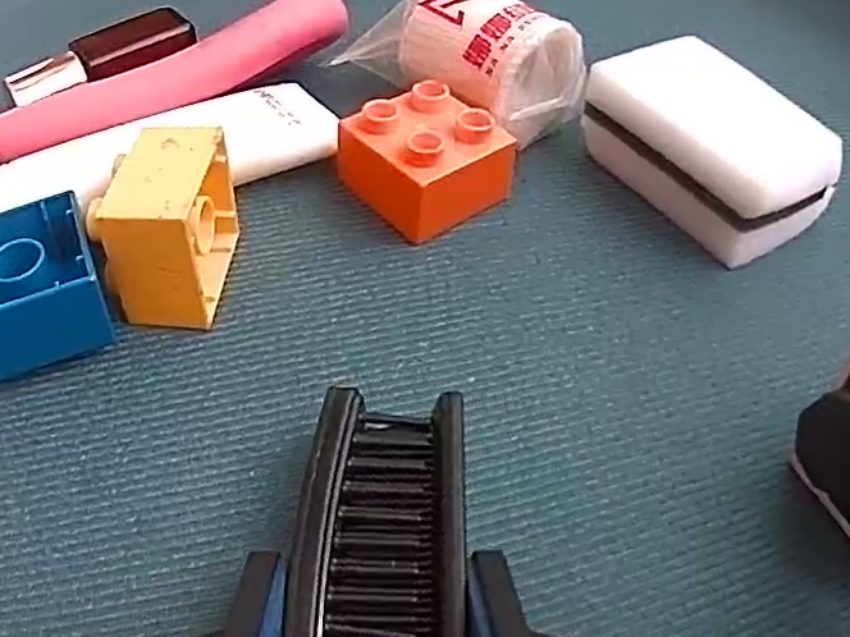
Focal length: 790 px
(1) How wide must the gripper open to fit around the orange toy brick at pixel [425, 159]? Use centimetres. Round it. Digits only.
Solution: 4
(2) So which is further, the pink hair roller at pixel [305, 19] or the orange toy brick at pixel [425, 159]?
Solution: pink hair roller
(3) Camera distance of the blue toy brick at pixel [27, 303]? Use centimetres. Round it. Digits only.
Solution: 14
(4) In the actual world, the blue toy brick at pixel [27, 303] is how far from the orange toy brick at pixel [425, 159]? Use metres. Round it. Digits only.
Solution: 0.09
